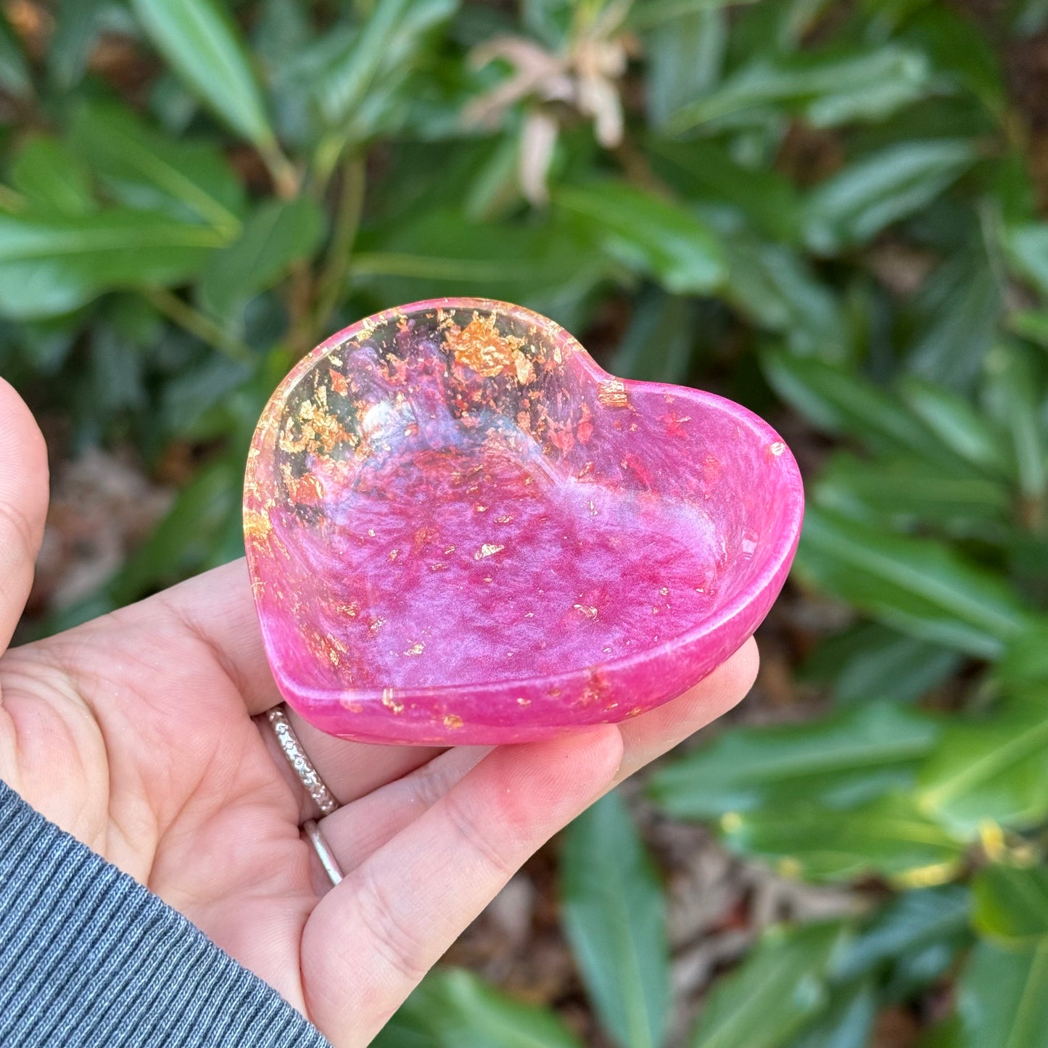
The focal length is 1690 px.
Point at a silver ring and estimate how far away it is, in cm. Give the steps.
Position in the image: (301, 761)
Endpoints: (270, 709), (330, 814)
Span in pixels = √((330 - 270)² + (814 - 709)²) = 121 px
Physical span ≈ 1.8 cm
Distance from the camera = focal length × physical span / span in pixels = 1690 × 1.8 / 121 = 25.1 cm
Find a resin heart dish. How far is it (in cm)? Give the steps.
Position in the image: (504, 529)
Endpoints: (244, 525), (798, 534)
Span in pixels = √((798 - 244)² + (534 - 525)²) = 554 px
Physical span ≈ 8.1 cm
Distance from the camera = focal length × physical span / span in pixels = 1690 × 8.1 / 554 = 24.7 cm
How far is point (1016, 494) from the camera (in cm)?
33.6
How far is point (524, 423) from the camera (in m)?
0.256
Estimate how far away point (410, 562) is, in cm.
25.2
